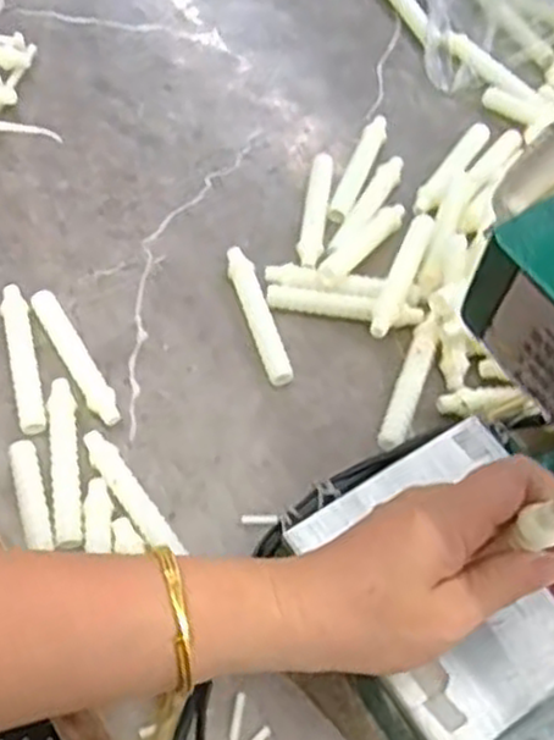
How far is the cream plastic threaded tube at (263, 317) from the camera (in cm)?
51.4
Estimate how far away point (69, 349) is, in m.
0.485
